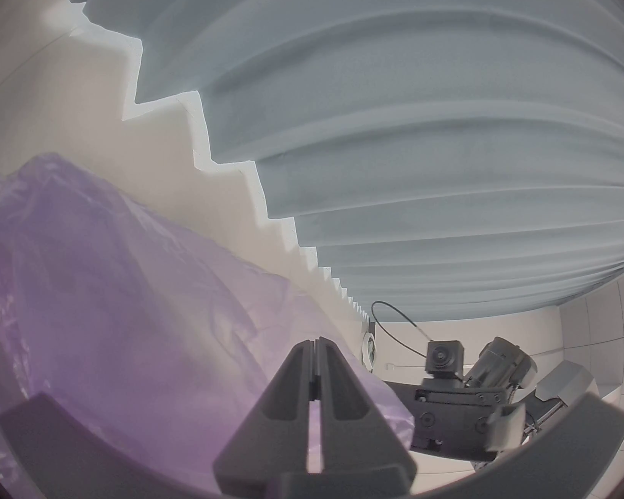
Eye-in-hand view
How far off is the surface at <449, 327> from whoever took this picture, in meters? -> ~2.111 m
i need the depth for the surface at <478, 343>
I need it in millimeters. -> ~1896 mm
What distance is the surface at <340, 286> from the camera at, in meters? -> ~1.202 m
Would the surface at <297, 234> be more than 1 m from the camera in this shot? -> no
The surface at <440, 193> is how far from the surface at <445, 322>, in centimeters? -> ~253.4 cm
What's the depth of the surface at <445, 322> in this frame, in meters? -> ~2.150 m
